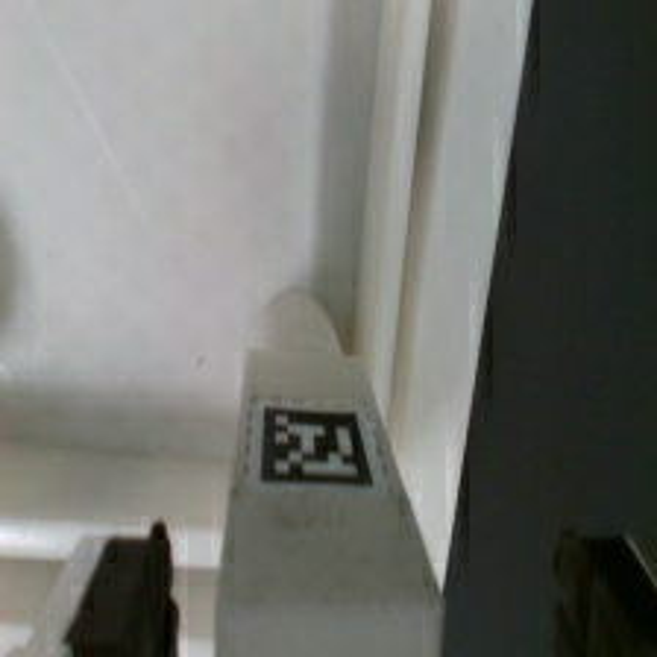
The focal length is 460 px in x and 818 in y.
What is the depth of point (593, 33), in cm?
16.0
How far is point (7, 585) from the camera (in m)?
0.13
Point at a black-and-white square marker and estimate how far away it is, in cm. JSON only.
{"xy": [297, 447], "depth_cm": 9.2}
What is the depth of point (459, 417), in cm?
14.2
